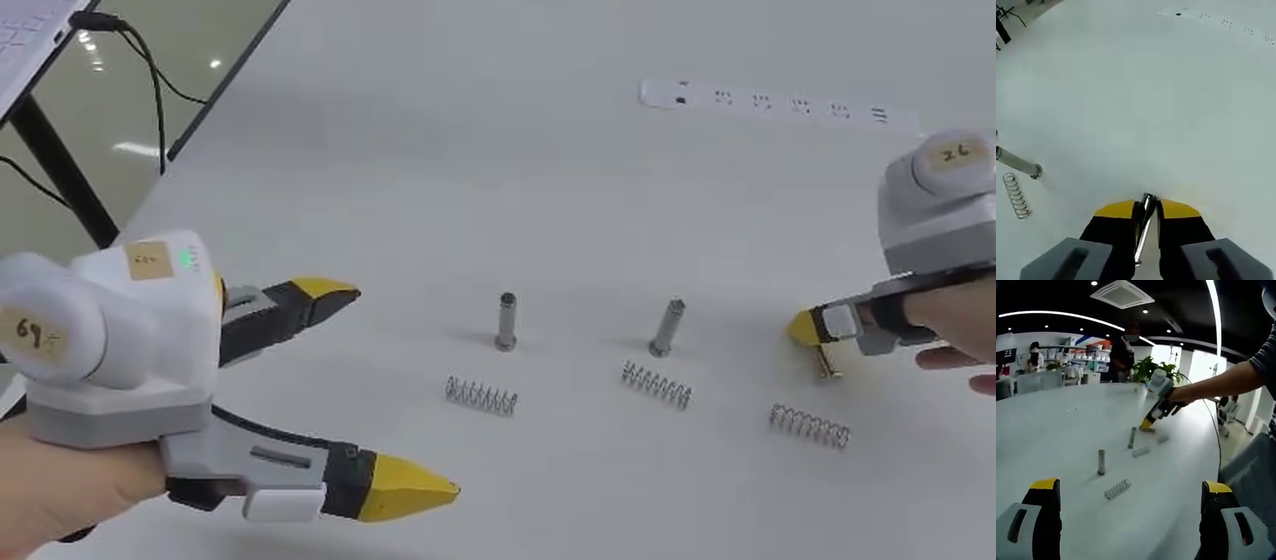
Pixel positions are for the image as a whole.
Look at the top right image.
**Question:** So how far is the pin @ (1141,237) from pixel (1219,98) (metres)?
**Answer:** 0.148

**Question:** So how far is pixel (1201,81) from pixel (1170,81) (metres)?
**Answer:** 0.034

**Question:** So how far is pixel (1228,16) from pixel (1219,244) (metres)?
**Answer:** 0.363

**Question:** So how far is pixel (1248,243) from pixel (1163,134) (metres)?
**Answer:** 0.124

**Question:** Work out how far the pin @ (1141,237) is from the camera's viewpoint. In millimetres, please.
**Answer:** 114

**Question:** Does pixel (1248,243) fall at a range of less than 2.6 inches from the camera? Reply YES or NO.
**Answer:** NO.

